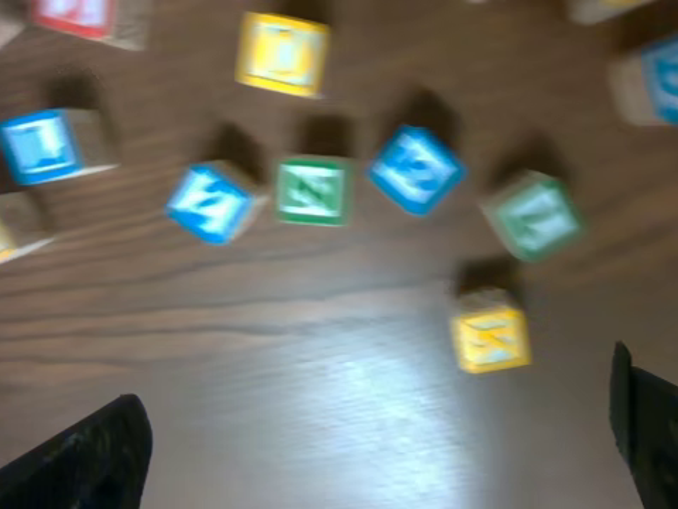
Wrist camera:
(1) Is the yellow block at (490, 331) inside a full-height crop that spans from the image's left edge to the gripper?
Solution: no
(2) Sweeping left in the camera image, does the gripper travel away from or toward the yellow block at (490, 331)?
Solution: away from
